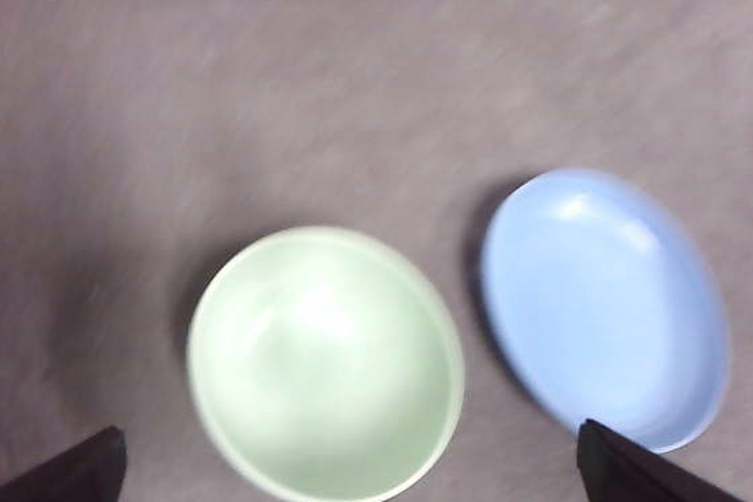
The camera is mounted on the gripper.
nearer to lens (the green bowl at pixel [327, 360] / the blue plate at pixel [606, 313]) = The green bowl.
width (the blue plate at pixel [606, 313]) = 7.8 inches.
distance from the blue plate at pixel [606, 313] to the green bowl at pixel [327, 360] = 8.5 inches.
